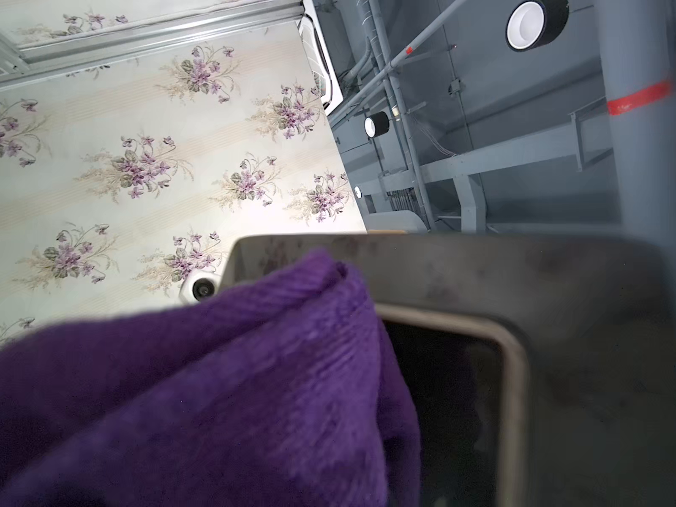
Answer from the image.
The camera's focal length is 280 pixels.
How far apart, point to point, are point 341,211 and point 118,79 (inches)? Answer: roughly 22.0 inches
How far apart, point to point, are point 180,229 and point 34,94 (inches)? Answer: roughly 13.2 inches
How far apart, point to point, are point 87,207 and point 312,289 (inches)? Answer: roughly 28.5 inches
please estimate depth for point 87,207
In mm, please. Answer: roughly 570 millimeters
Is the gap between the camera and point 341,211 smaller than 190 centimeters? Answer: yes
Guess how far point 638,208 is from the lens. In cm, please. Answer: roughly 122.4 centimeters
